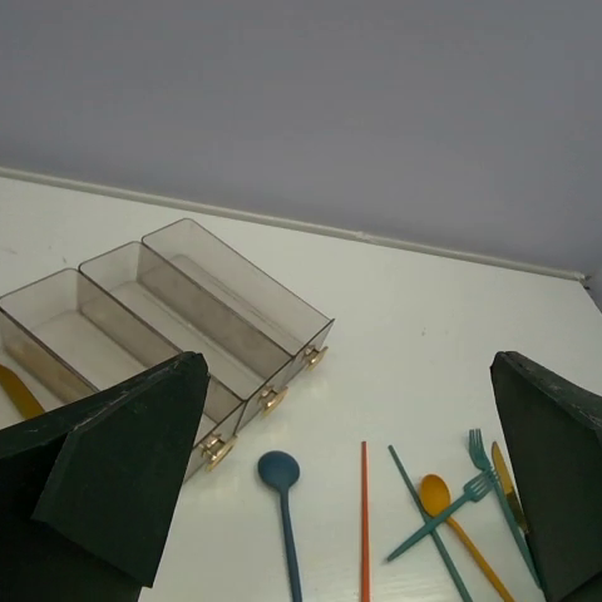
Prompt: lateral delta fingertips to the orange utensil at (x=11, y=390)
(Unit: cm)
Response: left: 31.0

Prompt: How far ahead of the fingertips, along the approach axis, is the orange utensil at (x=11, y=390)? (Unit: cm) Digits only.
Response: 13.4

